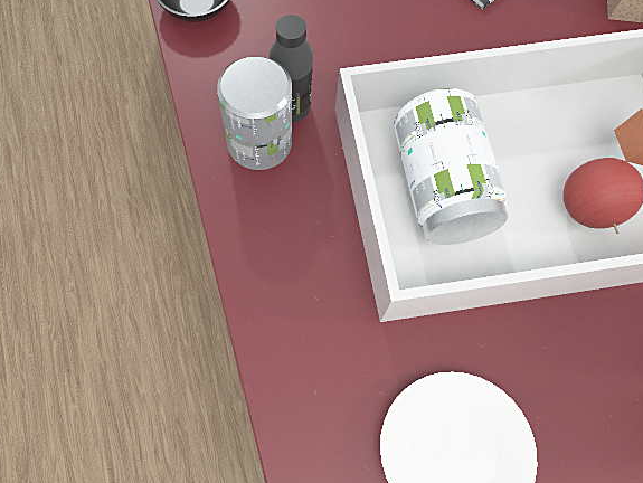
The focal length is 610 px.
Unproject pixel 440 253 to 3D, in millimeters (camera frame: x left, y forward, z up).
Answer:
(-126, 657, -13)

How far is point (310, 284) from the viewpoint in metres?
0.640

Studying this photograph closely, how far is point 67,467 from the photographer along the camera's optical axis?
4.653 feet

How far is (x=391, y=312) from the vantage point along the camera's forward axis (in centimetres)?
59.8

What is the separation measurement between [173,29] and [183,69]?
0.206ft

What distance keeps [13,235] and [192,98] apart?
115.8 centimetres

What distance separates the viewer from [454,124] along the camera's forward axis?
0.612 meters

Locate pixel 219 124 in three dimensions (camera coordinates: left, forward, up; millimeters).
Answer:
(119, 708, 136)

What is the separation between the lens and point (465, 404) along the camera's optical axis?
594 mm

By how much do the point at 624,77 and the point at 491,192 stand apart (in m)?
0.297

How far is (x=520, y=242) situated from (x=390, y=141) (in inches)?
7.14

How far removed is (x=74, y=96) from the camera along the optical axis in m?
1.811

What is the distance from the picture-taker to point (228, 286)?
634 millimetres

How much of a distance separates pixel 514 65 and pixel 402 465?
0.444m

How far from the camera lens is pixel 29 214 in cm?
166.1

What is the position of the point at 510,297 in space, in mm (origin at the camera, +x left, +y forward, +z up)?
(-191, 625, -57)

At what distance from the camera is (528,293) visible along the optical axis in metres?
0.620
